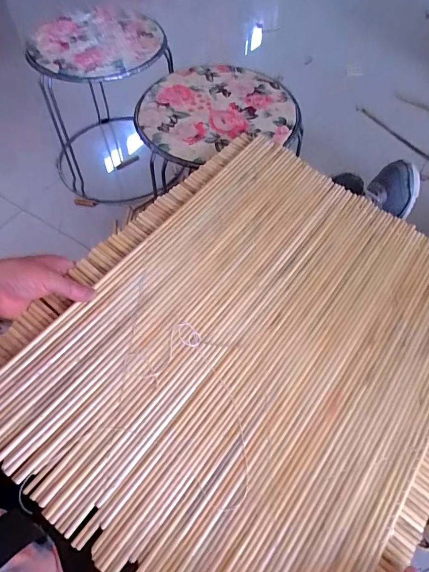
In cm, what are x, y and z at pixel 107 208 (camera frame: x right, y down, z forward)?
(-28.0, -20.2, 97.4)

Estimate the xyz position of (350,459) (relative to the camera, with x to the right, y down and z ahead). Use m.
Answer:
(0.147, 0.187, 0.402)

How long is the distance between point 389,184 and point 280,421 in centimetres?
46.6

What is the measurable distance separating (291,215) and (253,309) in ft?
0.551

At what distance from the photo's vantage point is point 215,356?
1.427ft

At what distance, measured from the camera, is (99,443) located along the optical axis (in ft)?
1.247

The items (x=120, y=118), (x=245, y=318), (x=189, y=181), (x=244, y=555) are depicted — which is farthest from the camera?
(x=120, y=118)

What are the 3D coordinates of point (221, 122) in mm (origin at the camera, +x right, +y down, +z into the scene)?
(11, -283, 641)

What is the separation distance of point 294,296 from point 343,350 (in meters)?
0.089

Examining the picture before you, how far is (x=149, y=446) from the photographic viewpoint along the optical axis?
1.264ft

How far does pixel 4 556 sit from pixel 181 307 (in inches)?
10.87

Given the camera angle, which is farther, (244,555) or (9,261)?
(9,261)

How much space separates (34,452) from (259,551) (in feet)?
0.777

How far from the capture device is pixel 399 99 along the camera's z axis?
1292mm

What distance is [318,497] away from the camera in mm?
381

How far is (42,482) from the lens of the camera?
0.358m

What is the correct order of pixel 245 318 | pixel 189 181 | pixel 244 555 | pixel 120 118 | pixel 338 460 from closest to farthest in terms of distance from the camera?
pixel 244 555
pixel 338 460
pixel 245 318
pixel 189 181
pixel 120 118

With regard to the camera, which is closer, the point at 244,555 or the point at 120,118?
the point at 244,555

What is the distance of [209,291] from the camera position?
477 millimetres

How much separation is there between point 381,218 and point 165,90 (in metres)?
0.454

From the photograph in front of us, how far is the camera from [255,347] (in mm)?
446

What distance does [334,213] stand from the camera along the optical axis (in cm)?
55.9

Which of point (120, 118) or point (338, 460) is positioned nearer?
point (338, 460)
